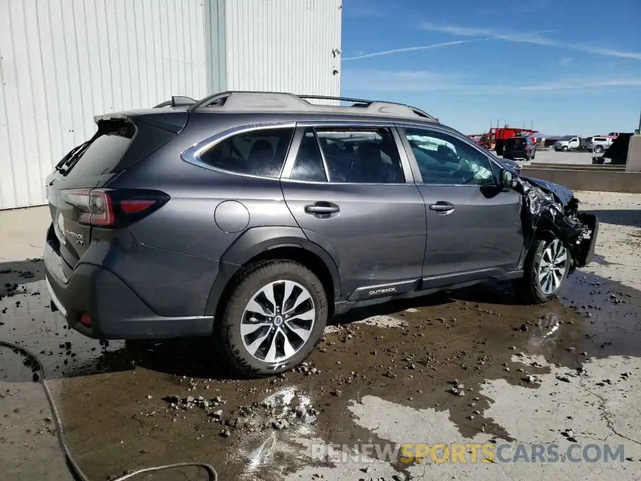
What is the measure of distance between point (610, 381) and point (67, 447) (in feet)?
11.6

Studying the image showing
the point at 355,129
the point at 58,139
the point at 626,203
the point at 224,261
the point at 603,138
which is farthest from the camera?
the point at 603,138

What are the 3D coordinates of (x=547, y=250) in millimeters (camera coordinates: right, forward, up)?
(2281, 5199, -103)

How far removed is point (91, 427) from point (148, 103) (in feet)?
30.0

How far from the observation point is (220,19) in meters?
12.2

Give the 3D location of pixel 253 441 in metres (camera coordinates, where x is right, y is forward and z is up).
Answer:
(-0.37, 2.85, -1.11)

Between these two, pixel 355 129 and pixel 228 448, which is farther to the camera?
pixel 355 129

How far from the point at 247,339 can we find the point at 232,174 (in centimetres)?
109

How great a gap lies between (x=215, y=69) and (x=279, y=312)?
10.2 metres

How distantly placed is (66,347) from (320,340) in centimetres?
199

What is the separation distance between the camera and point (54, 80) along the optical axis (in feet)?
30.2

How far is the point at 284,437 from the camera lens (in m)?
2.89

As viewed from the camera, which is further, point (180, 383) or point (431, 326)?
point (431, 326)

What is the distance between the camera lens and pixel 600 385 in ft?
11.8

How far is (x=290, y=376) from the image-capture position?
362 centimetres

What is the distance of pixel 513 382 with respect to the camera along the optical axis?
143 inches

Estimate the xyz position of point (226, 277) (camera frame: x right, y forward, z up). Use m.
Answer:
(-0.60, 3.26, -0.23)

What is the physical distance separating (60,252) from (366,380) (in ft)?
7.38

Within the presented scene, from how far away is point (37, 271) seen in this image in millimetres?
5980

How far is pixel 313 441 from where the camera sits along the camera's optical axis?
2855 mm

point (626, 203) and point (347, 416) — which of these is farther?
point (626, 203)

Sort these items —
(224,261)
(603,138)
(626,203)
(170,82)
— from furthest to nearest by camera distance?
(603,138) > (626,203) > (170,82) > (224,261)

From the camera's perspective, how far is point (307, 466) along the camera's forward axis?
2645 mm
